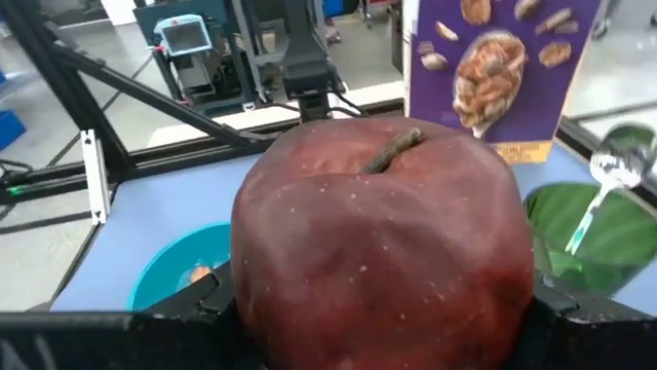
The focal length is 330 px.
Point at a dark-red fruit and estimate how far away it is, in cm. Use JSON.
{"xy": [380, 206], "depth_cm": 5.8}
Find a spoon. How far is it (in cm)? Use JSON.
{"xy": [608, 172], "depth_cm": 25.6}
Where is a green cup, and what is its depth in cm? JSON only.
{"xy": [602, 231], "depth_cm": 27.3}
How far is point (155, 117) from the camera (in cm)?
272.0
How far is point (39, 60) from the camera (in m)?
0.457
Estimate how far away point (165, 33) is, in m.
2.245
